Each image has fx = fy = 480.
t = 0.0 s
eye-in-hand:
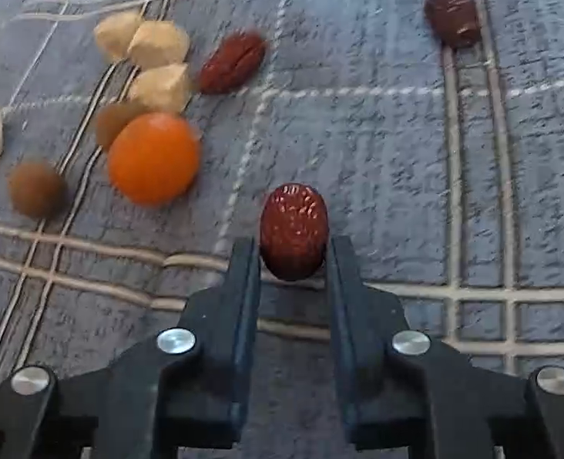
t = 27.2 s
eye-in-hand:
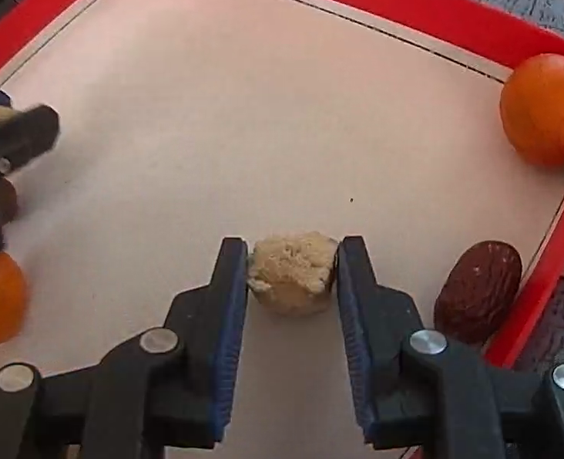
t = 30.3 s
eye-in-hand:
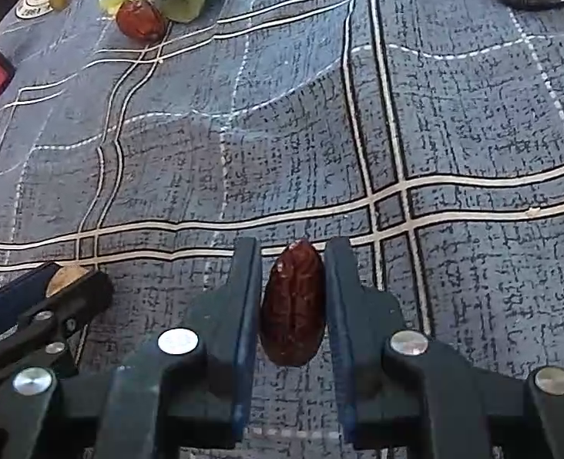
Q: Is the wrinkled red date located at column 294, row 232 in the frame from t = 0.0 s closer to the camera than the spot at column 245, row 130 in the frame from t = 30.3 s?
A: Yes
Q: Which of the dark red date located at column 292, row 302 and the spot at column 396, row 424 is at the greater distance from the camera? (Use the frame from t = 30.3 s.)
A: dark red date located at column 292, row 302
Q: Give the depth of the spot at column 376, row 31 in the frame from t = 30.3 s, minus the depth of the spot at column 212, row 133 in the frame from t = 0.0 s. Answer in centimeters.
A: 3.4
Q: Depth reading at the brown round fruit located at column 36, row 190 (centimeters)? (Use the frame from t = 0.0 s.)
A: 16.3
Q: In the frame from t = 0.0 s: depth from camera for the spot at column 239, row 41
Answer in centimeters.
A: 17.1
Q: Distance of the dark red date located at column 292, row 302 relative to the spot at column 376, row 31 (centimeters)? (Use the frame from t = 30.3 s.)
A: 14.6
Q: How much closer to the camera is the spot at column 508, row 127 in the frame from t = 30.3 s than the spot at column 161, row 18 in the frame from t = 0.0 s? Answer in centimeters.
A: 4.5
